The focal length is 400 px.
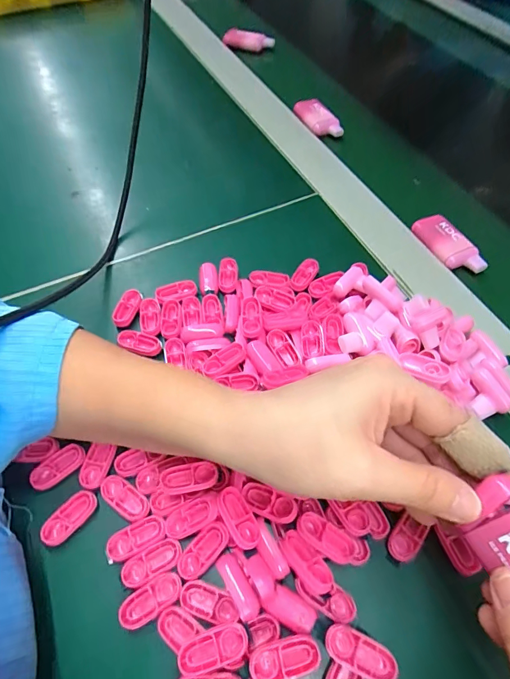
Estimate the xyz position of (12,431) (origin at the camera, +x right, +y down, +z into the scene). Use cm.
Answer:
(-12.8, 4.9, 20.9)

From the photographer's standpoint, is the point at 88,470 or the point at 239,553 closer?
the point at 239,553

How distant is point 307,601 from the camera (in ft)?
0.70

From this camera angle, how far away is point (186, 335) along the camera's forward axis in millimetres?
297

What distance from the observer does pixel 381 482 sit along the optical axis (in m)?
0.16

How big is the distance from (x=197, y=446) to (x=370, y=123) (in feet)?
3.43

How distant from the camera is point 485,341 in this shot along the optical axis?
0.962 ft

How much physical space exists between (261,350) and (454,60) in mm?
933

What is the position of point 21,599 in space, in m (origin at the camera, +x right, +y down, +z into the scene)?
(-0.112, 0.124, 0.189)

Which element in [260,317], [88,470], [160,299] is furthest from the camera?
[160,299]

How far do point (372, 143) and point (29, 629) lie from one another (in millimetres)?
1134

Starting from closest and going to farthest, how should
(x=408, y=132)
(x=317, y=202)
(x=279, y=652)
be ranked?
(x=279, y=652) → (x=317, y=202) → (x=408, y=132)

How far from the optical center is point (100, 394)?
205 millimetres

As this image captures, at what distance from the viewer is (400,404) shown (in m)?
0.17

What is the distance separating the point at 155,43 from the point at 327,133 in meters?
0.24

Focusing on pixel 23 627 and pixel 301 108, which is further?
pixel 301 108

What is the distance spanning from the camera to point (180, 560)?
22.5 centimetres

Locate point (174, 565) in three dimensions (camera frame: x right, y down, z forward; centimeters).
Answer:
(-4.5, 12.8, 22.5)

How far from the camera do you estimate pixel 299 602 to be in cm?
21.3

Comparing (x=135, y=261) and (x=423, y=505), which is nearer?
(x=423, y=505)

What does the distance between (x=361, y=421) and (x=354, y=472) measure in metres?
0.02

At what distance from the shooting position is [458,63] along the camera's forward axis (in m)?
0.85

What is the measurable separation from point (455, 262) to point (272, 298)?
173 mm
